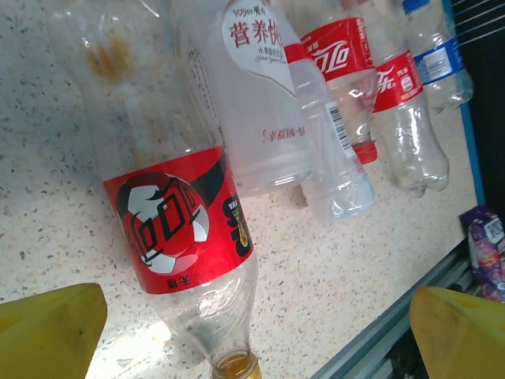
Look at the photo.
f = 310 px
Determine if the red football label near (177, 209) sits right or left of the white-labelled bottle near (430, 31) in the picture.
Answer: left
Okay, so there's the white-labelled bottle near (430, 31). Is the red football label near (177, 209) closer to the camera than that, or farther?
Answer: closer
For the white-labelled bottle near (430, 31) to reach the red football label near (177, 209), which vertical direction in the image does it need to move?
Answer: down
